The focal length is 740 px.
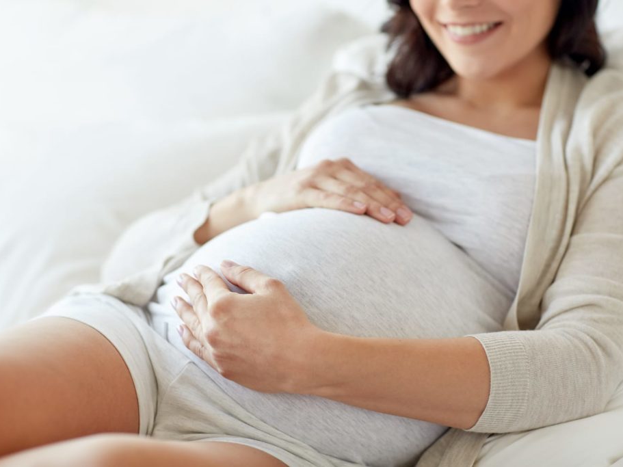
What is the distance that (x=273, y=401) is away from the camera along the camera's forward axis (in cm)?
92

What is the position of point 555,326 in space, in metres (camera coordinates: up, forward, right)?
(-0.12, 0.98, 0.32)

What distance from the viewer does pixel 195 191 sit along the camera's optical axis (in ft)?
5.08

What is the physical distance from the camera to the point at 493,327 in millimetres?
1076

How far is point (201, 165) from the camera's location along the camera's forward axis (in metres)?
1.60

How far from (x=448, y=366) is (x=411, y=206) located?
0.38 m

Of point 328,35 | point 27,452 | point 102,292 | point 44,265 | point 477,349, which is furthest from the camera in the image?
point 328,35

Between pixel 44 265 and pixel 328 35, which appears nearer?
pixel 44 265

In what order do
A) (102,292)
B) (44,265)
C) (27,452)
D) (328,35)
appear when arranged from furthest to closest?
1. (328,35)
2. (44,265)
3. (102,292)
4. (27,452)

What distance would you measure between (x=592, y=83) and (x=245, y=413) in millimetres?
807

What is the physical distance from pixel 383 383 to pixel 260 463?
0.17 m

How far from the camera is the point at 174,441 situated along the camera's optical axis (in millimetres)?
813

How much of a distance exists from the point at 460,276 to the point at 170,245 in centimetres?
51

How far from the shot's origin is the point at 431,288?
103 centimetres

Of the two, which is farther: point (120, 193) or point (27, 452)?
point (120, 193)

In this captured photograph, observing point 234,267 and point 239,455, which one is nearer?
point 239,455

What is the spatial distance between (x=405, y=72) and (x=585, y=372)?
28.0 inches

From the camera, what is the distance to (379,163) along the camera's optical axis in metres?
1.24

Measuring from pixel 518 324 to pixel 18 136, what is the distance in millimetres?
1214

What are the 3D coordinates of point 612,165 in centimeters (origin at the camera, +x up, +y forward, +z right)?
(10, 110, 44)

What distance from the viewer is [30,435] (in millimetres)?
825

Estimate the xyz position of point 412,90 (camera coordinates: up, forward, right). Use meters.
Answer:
(0.28, 1.44, 0.20)

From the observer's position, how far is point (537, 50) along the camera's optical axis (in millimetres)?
1327
